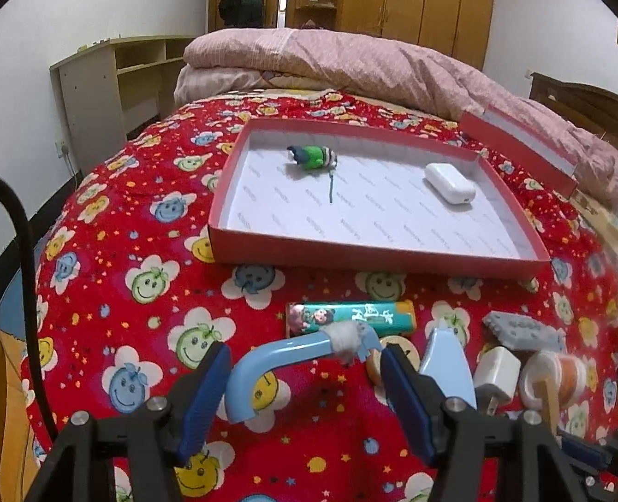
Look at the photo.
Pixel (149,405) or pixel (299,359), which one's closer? Pixel (149,405).
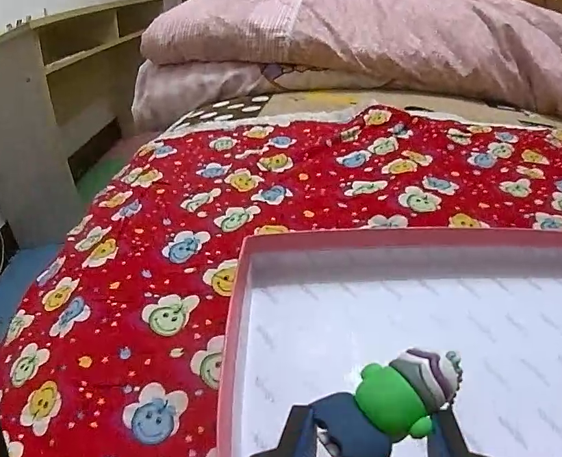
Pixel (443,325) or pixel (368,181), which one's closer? Pixel (443,325).
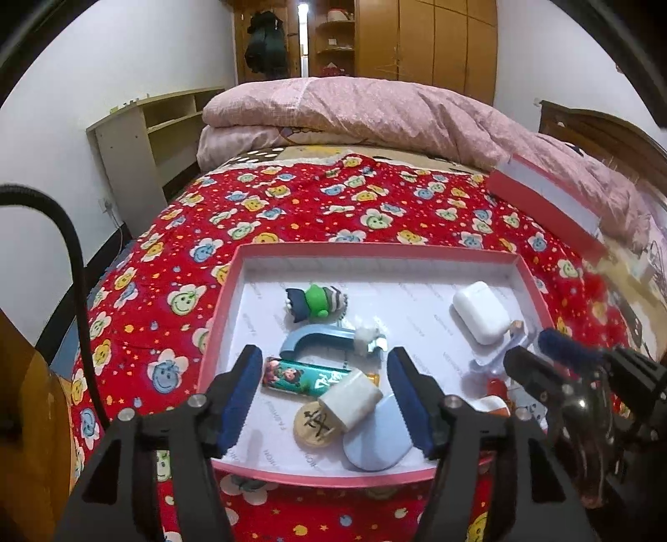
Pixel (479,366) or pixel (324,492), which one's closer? Pixel (324,492).
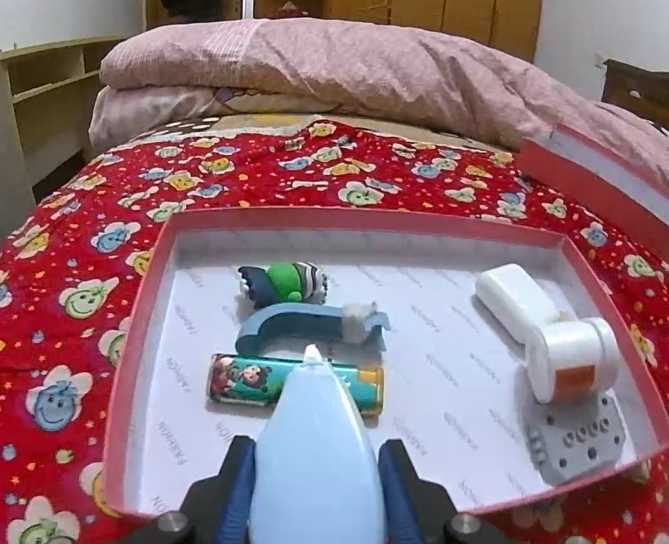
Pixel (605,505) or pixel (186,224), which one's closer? Pixel (605,505).
